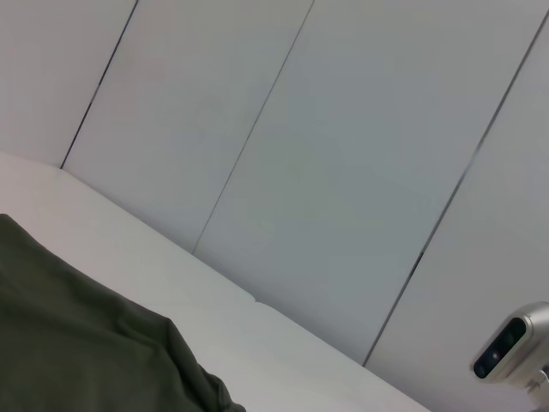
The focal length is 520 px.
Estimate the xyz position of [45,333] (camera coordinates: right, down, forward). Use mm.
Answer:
(-191, 105, 449)

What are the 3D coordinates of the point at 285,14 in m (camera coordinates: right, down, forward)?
(0.031, -0.377, 1.012)

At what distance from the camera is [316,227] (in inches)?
36.72

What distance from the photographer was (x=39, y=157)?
1118 mm

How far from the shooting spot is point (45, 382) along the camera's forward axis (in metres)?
0.385

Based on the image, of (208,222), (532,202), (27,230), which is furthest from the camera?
(208,222)

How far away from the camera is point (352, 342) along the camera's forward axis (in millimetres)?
880

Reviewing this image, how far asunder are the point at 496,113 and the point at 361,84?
22.9 cm

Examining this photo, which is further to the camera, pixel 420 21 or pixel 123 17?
pixel 123 17

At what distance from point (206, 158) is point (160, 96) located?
0.179 metres

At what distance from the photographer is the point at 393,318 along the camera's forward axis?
860 millimetres

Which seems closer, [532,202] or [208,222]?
[532,202]

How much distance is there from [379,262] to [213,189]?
35.7 cm

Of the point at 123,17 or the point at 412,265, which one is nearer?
the point at 412,265

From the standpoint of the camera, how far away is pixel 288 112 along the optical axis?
985 millimetres

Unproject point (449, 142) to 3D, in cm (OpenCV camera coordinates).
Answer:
(29.3, -11.0, 85.6)

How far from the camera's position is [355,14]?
953mm

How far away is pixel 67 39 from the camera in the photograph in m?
1.056

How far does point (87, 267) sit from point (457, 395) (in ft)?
1.888

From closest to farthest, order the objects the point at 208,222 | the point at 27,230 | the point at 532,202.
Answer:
the point at 27,230 < the point at 532,202 < the point at 208,222

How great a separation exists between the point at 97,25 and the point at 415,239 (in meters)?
0.774

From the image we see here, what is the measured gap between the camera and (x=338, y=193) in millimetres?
923

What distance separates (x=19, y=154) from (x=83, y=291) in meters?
0.629
